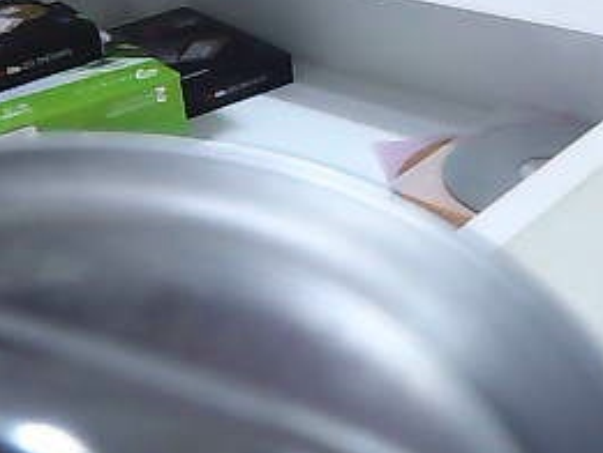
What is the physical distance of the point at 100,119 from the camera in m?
0.631

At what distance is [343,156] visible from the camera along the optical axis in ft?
2.086

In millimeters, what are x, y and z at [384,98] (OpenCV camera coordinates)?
(55, -84, 703)

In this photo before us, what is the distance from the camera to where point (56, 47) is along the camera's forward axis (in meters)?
0.673

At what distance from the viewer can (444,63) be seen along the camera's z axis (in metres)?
0.664

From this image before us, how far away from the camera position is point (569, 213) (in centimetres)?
38.2

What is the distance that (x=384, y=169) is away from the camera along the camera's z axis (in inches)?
24.28

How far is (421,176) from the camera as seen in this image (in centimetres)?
59.3

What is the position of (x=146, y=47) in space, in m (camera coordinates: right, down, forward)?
(-0.105, -0.121, 0.717)

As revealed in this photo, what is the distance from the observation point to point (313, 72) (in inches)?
28.81

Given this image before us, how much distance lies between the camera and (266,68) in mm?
729

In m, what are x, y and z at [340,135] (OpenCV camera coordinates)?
(0.024, -0.057, 0.661)
